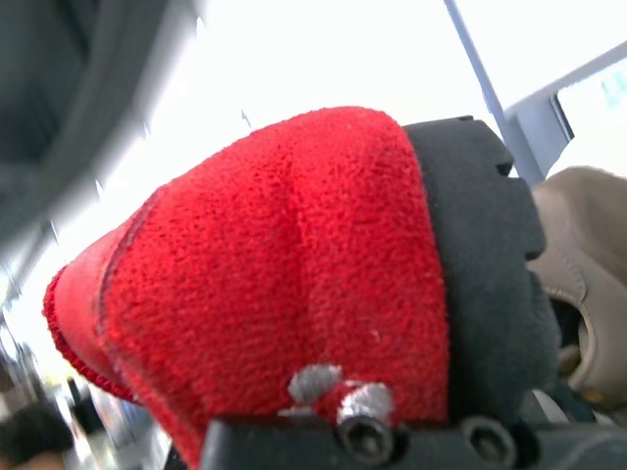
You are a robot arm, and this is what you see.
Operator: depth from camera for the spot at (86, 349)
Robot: 0.10 meters
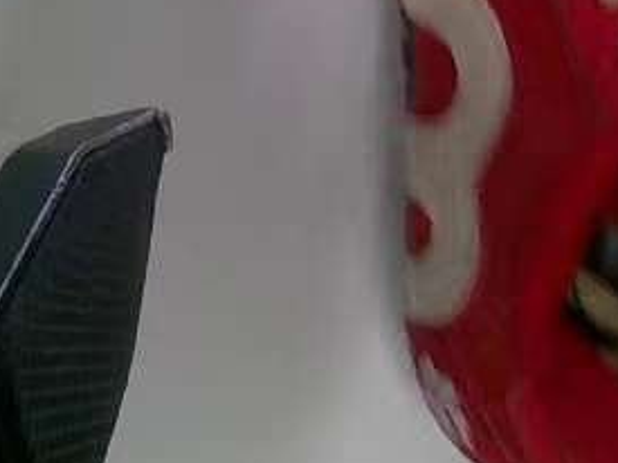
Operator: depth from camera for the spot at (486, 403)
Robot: 0.14 meters
